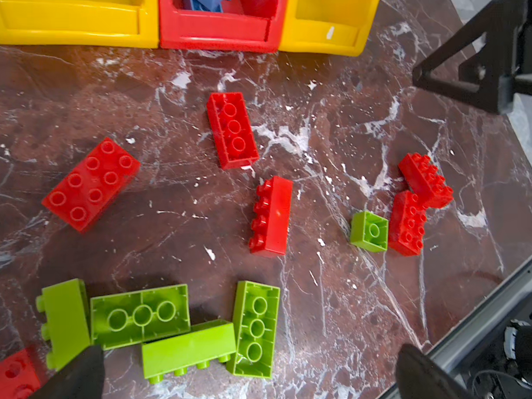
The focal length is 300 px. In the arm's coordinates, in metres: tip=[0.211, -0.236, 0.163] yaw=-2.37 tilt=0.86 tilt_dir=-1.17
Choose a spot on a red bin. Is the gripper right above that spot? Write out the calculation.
Red bin: at (247, 27)
Going straight down, the gripper lands at: (174, 330)
Offset right in the image ≈ 0.046 m
Offset up in the image ≈ 0.251 m
Image right, in the arm's axes = (cos(yaw), sin(yaw)) = (cos(-2.37), sin(-2.37)) = (-0.717, -0.697)
Image up, in the arm's axes = (-sin(yaw), cos(yaw)) = (0.697, -0.717)
Move = offset right × image right + offset up × image up = 0.046 × (-0.717, -0.697) + 0.251 × (0.697, -0.717) = (0.142, -0.212) m
Goal = tip + move = (0.211, -0.236) + (0.142, -0.212) = (0.353, -0.448) m
Distance to move = √(0.142² + (-0.212)²) = 0.255 m
Lined up (within 0.02 m)? 0.255 ≥ 0.02, so no
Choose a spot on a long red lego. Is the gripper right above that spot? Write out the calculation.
Long red lego: at (83, 195)
Going straight down, the gripper lands at: (174, 330)
Offset right in the image ≈ -0.070 m
Offset up in the image ≈ 0.087 m
Image right, in the arm's axes = (cos(yaw), sin(yaw)) = (cos(-2.37), sin(-2.37)) = (-0.717, -0.697)
Image up, in the arm's axes = (-sin(yaw), cos(yaw)) = (0.697, -0.717)
Move = offset right × image right + offset up × image up = -0.070 × (-0.717, -0.697) + 0.087 × (0.697, -0.717) = (0.111, -0.014) m
Goal = tip + move = (0.211, -0.236) + (0.111, -0.014) = (0.322, -0.250) m
Distance to move = √(0.111² + (-0.014)²) = 0.112 m
Lined up (within 0.02 m)? 0.112 ≥ 0.02, so no
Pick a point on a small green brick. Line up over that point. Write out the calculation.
Small green brick: at (369, 226)
Going straight down, the gripper lands at: (174, 330)
Offset right in the image ≈ 0.193 m
Offset up in the image ≈ 0.087 m
Image right, in the arm's axes = (cos(yaw), sin(yaw)) = (cos(-2.37), sin(-2.37)) = (-0.717, -0.697)
Image up, in the arm's axes = (-sin(yaw), cos(yaw)) = (0.697, -0.717)
Move = offset right × image right + offset up × image up = 0.193 × (-0.717, -0.697) + 0.087 × (0.697, -0.717) = (-0.078, -0.197) m
Goal = tip + move = (0.211, -0.236) + (-0.078, -0.197) = (0.133, -0.433) m
Distance to move = √((-0.078)² + (-0.197)²) = 0.212 m
Lined up already (within 0.02 m)? 0.212 ≥ 0.02, so no
